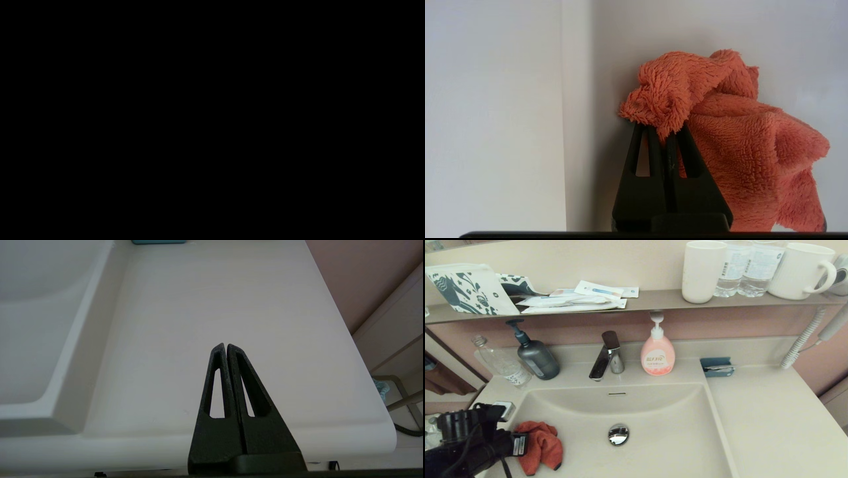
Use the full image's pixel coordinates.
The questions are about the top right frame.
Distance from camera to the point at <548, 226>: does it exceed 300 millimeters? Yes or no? no
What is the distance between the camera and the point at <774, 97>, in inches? 5.7
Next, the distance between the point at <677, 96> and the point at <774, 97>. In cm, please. 8.3
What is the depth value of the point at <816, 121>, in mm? 143
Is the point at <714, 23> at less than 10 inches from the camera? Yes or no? yes
